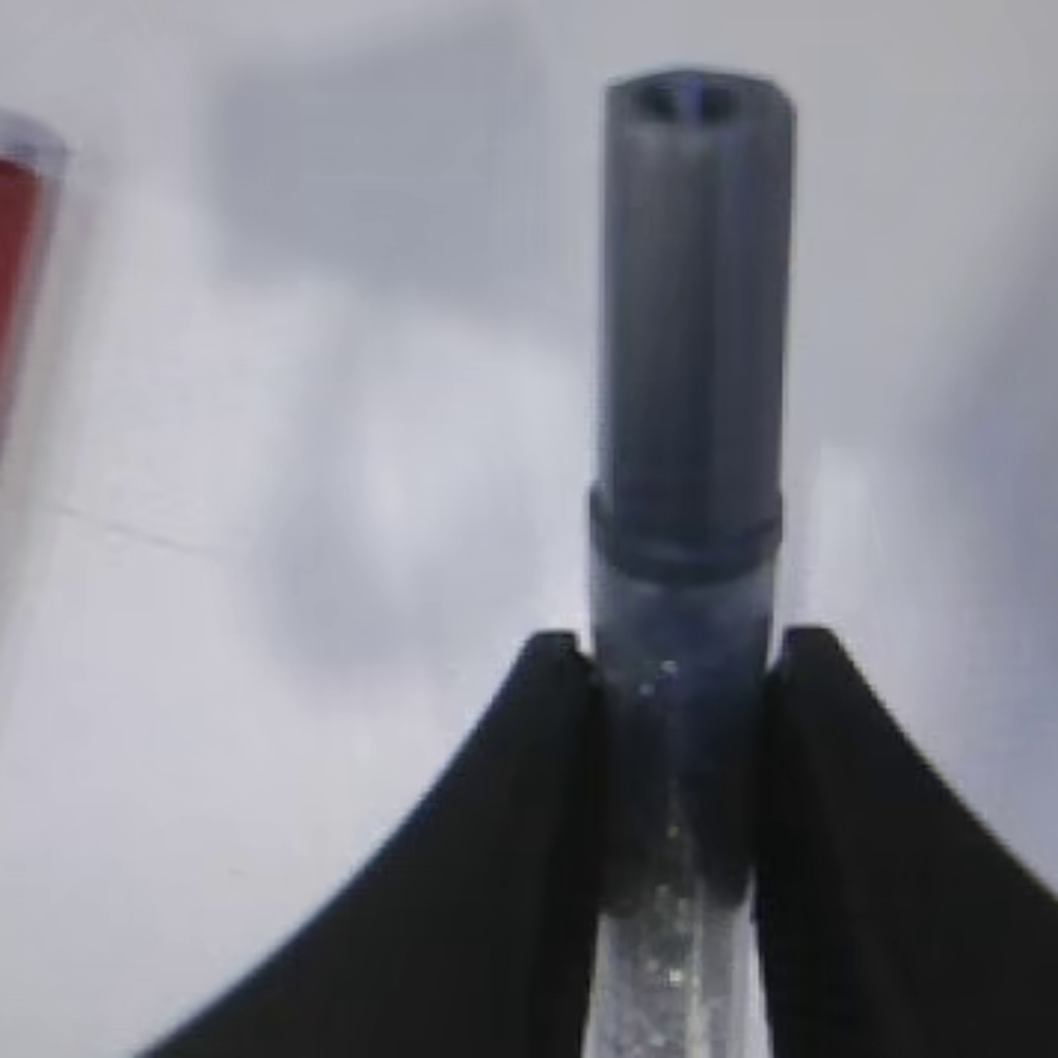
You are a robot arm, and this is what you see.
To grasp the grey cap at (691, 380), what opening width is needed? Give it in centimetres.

1.2

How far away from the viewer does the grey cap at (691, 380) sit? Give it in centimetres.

9.2

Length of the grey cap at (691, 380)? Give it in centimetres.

3.4

